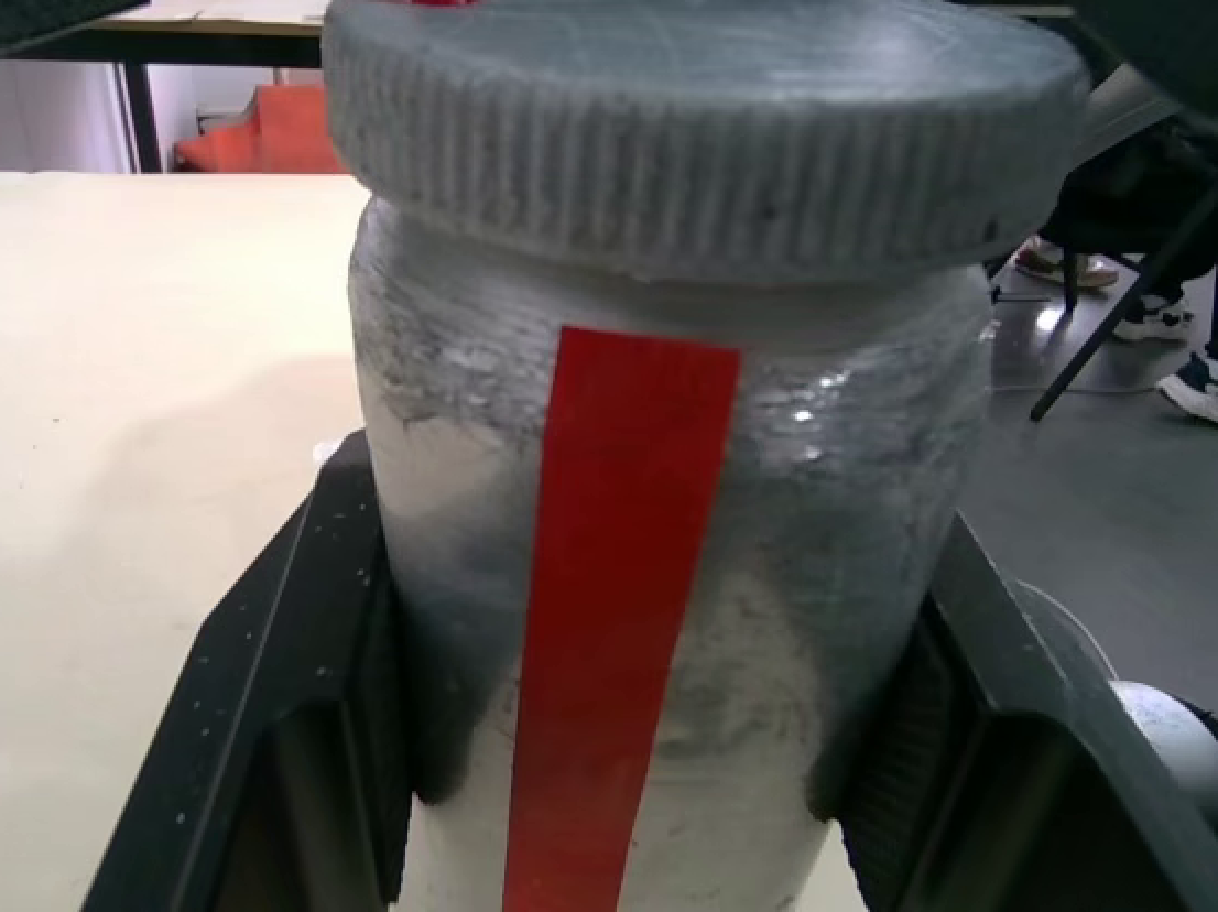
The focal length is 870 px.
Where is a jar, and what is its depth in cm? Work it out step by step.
Location: (677, 582)
Endpoints: (368, 436), (976, 436)
Size in pixels = 976 - 368 = 608 px
Actual size: about 4.3 cm
Depth = focal length * actual size / size in pixels = 870 * 4.3 / 608 = 6.2 cm
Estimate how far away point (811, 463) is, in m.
0.055
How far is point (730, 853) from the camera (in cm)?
6.9
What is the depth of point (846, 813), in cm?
7.3
